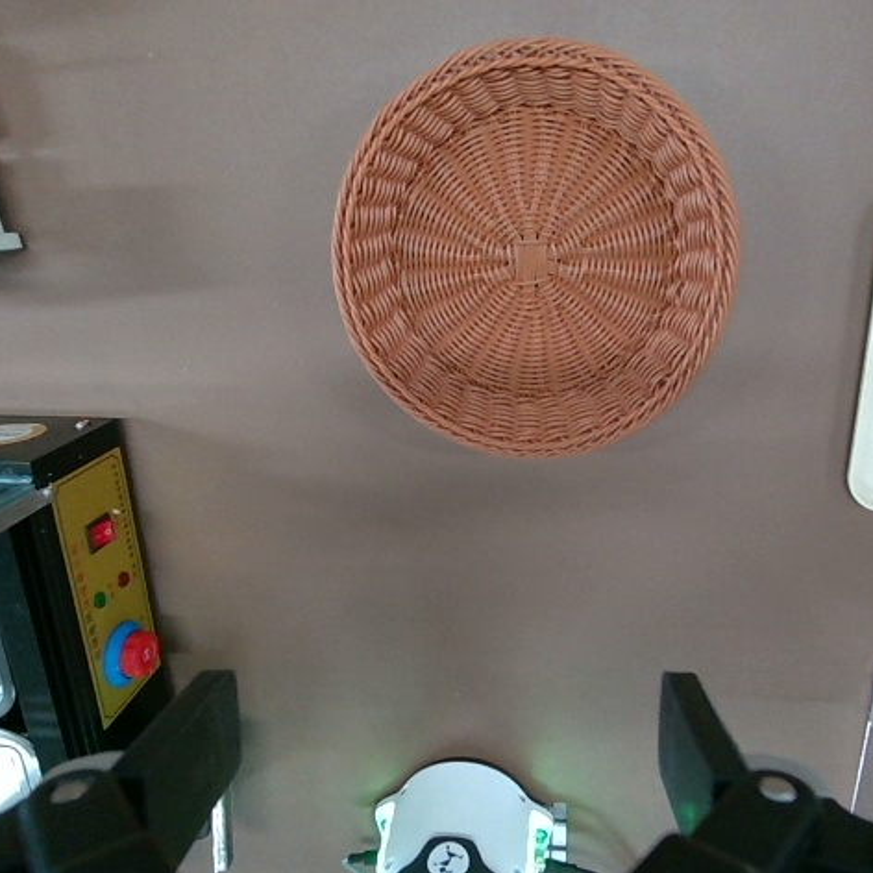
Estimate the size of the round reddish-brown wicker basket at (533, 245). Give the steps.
True size ~ 28.8 cm
Edges: (535, 41), (535, 455)
Size in the image = 455 - 41 = 414 px
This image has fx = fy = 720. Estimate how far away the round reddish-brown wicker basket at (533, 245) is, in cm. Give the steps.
Distance = focal length * true size / size in the image = 720 * 28.8 / 414 = 50.1 cm
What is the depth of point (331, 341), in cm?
60.4
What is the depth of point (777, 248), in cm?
55.3
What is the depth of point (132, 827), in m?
0.099
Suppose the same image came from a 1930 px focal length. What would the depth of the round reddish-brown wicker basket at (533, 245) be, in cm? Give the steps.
Distance = focal length * true size / size in the image = 1930 * 28.8 / 414 = 134.3 cm
